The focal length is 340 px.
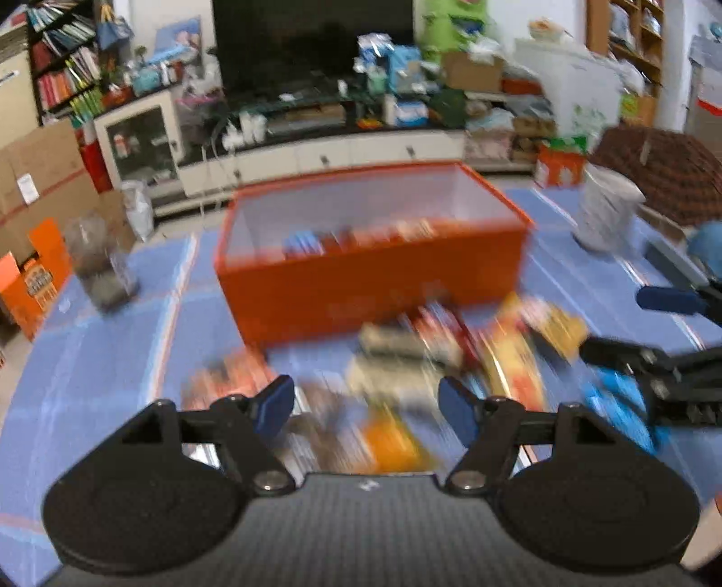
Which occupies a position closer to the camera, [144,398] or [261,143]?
[144,398]

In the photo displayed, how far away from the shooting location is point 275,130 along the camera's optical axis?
1337mm

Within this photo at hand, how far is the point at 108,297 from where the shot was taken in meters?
0.344

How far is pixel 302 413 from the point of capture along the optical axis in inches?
8.88

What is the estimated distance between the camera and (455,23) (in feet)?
4.271

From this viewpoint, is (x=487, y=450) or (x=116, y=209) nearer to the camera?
(x=487, y=450)

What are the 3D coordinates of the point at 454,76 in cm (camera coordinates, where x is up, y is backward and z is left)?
(108.6, -134.7, -40.2)

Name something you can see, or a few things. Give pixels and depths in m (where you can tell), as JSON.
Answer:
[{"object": "orange box", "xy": [375, 289], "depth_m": 0.284}, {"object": "TV cabinet", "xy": [316, 154], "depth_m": 1.377}, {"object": "clear jar", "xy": [99, 262]}, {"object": "tablecloth", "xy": [113, 361], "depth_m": 0.297}, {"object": "white mesh basket", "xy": [605, 212]}]

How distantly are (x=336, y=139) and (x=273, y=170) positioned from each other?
31.3 centimetres

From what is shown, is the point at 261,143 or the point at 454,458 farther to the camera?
the point at 261,143

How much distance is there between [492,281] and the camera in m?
0.313

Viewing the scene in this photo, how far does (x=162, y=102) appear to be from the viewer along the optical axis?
1119 mm

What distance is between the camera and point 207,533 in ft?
0.136

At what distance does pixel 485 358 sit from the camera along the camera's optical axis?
0.845 ft

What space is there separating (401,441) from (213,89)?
173.6cm

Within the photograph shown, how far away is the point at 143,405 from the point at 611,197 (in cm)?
58.9

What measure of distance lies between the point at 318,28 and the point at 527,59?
3.932ft

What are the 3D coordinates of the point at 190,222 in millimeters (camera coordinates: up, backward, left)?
(363, -1388, 852)
